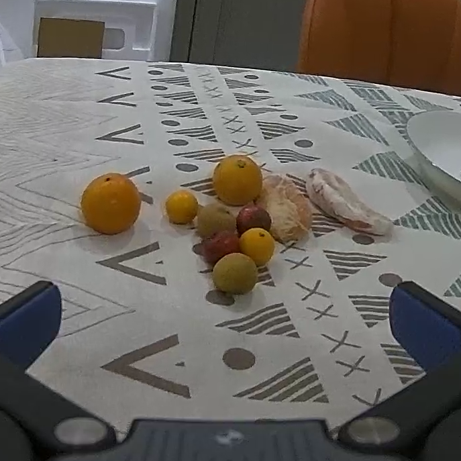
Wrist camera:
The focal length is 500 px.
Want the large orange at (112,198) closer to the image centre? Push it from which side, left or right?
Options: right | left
left
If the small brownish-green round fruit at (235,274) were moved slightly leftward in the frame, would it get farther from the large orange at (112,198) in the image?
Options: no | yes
no
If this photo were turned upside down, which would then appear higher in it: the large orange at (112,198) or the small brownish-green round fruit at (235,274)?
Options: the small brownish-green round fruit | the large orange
the small brownish-green round fruit
